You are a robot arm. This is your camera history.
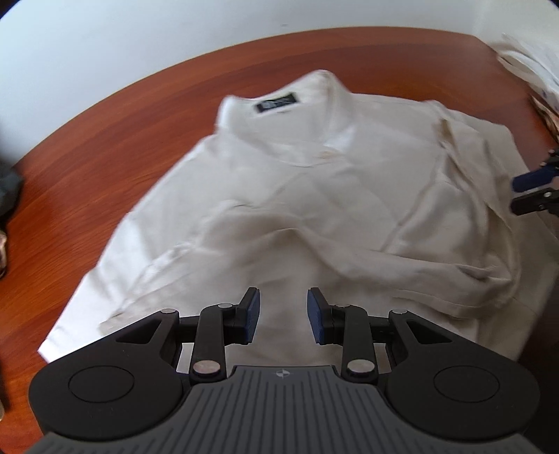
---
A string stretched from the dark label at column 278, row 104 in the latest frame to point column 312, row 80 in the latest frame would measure 2.3 inches.
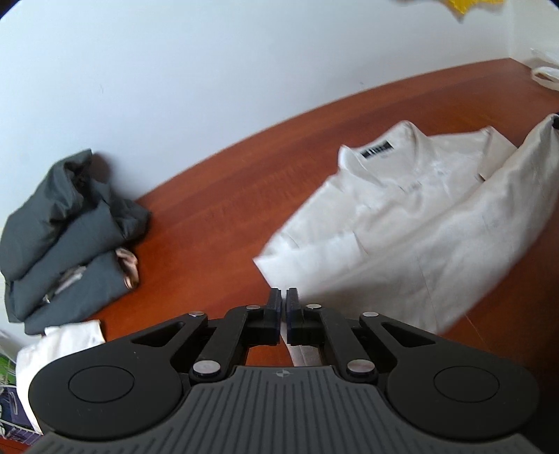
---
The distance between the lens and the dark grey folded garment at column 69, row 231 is 14.1 inches.
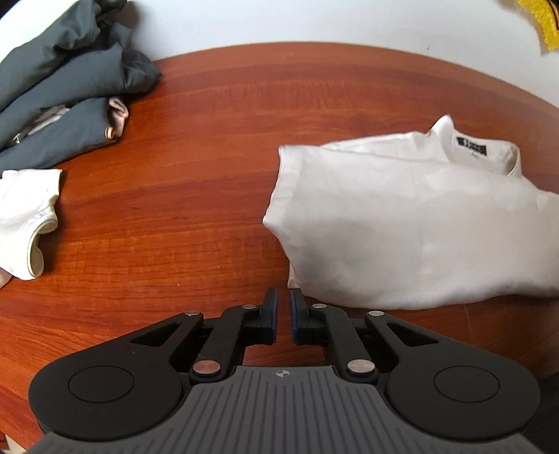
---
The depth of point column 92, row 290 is 8.1 inches.
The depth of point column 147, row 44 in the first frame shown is 12.6 inches.
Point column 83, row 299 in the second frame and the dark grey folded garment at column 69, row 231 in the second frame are 5.0 inches apart.
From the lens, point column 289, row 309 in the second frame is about 4.5 inches away.
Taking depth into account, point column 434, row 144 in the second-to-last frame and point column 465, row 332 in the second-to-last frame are 11.4 inches apart.
